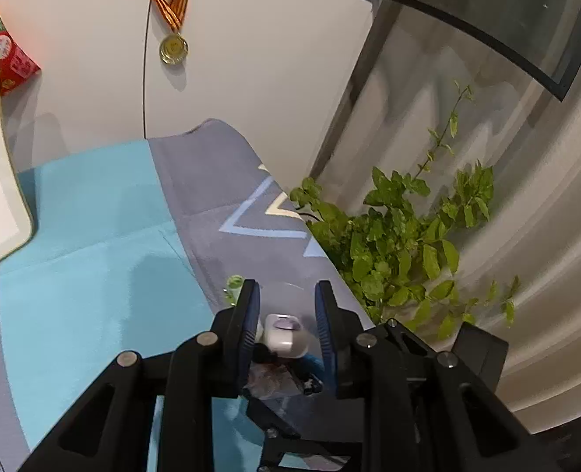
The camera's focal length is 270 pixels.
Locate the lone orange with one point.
The camera can't see the lone orange from here.

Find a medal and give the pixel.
(174, 49)

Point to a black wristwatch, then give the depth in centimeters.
I can't answer that: there isn't a black wristwatch in the photo.

